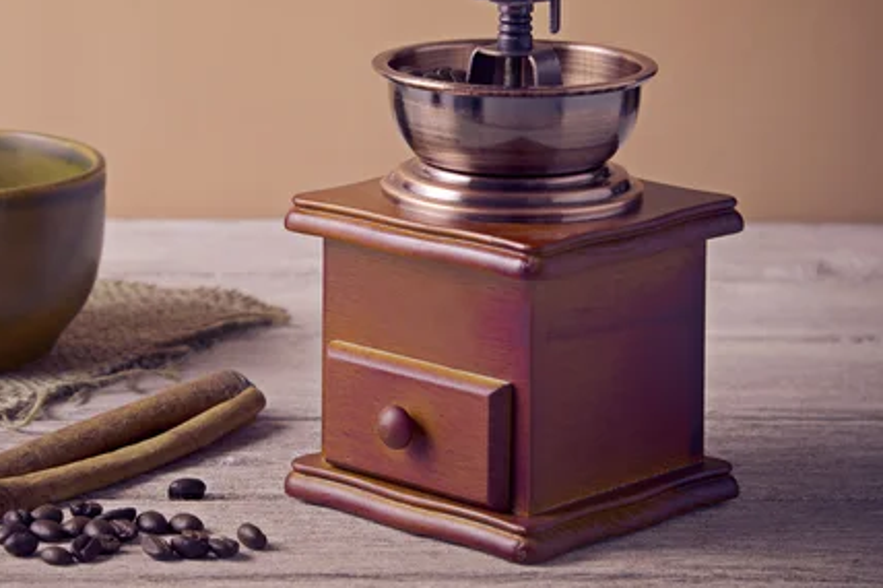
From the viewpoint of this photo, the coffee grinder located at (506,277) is 791 mm away.
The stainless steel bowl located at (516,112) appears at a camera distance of 792 mm.
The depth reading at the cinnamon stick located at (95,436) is 867 mm.
